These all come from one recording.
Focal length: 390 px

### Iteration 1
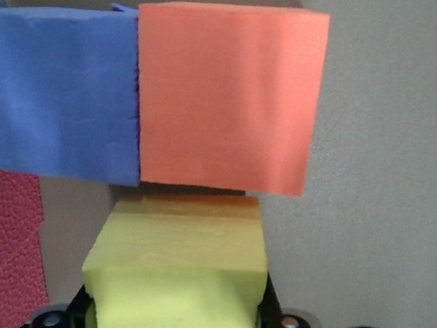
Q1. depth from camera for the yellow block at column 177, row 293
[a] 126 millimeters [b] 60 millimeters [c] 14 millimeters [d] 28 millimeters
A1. [a] 126 millimeters


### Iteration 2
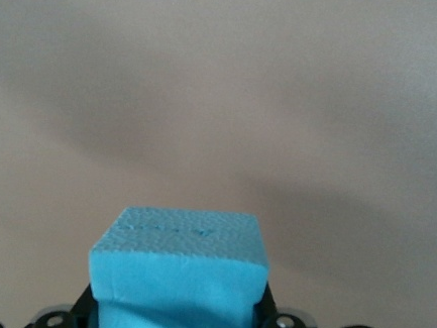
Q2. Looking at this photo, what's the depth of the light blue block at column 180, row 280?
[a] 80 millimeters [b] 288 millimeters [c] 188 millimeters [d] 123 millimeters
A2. [d] 123 millimeters

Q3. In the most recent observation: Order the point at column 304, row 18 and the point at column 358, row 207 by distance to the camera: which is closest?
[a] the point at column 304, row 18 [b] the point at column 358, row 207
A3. [a] the point at column 304, row 18

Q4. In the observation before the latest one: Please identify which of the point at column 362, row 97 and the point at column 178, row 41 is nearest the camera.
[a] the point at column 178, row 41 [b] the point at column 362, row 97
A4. [a] the point at column 178, row 41


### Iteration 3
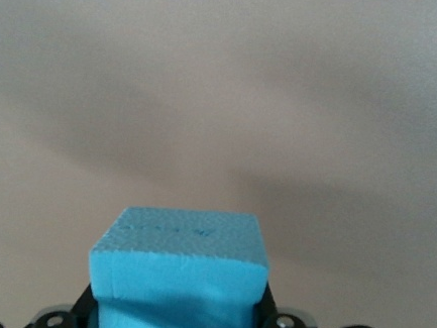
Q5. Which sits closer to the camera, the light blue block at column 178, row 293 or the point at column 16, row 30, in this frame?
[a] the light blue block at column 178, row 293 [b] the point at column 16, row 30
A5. [a] the light blue block at column 178, row 293

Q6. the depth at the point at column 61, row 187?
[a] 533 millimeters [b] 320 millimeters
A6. [b] 320 millimeters

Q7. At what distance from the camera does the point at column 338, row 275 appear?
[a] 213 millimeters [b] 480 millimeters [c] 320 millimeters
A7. [c] 320 millimeters

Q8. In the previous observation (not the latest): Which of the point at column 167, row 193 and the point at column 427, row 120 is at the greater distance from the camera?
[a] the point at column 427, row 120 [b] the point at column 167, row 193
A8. [b] the point at column 167, row 193

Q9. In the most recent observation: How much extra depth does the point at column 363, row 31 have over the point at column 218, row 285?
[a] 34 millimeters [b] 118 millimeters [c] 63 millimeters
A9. [b] 118 millimeters


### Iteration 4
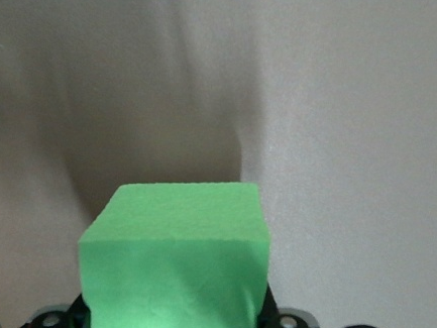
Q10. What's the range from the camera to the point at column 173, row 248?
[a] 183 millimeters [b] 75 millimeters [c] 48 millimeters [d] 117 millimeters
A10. [d] 117 millimeters

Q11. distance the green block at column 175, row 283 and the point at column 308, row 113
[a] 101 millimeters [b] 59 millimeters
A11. [a] 101 millimeters

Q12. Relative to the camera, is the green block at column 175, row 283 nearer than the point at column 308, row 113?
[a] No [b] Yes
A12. [b] Yes

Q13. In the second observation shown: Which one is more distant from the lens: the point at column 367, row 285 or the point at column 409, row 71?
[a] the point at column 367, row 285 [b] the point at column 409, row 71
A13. [a] the point at column 367, row 285


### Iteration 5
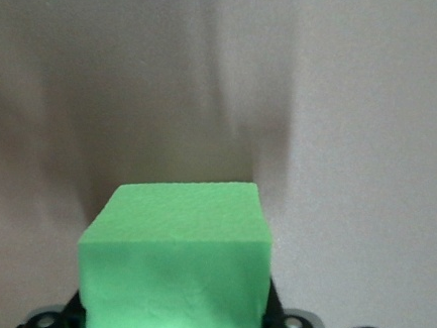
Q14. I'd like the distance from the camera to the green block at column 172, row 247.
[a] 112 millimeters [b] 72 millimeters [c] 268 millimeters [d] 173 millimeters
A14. [a] 112 millimeters

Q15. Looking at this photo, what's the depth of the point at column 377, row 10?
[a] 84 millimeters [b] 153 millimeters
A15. [b] 153 millimeters

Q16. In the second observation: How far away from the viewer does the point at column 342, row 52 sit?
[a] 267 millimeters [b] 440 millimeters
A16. [a] 267 millimeters


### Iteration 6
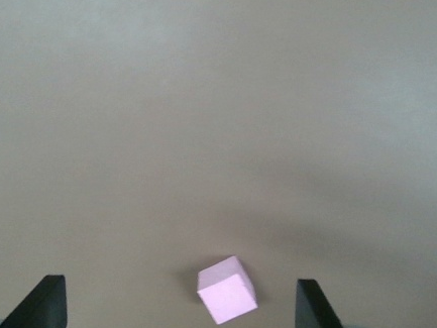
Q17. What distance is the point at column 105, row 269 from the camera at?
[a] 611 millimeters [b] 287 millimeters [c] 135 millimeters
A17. [a] 611 millimeters

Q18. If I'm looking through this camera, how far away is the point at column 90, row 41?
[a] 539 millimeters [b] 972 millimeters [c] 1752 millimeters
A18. [a] 539 millimeters

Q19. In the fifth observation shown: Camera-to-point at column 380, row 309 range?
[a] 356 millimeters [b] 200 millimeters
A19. [b] 200 millimeters

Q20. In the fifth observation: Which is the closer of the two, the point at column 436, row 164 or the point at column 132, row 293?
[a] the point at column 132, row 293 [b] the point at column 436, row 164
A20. [a] the point at column 132, row 293

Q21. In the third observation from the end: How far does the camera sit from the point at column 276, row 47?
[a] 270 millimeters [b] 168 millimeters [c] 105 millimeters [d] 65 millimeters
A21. [b] 168 millimeters

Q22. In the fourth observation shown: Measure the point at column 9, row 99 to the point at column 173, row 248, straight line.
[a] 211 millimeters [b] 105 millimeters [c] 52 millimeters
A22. [b] 105 millimeters

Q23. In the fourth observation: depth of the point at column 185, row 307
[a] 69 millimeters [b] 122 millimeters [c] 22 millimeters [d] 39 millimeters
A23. [b] 122 millimeters

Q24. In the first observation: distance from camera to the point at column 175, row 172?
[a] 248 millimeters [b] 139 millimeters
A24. [b] 139 millimeters

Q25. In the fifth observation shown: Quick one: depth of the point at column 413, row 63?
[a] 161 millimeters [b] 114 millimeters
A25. [a] 161 millimeters

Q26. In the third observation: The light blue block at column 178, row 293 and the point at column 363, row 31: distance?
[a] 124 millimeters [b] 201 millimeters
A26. [b] 201 millimeters

